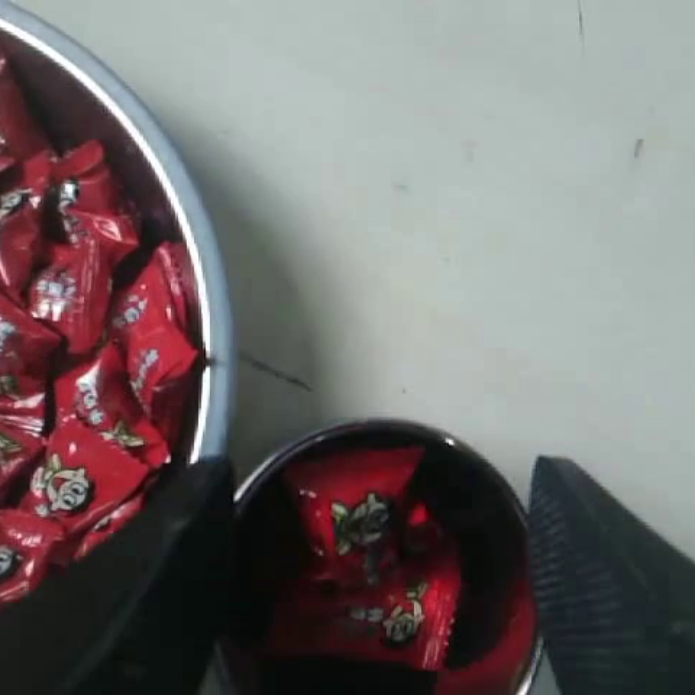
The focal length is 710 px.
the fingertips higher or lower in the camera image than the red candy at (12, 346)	Lower.
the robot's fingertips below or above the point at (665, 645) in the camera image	Above.
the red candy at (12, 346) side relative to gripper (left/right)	Left.
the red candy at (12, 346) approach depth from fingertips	8.2cm.
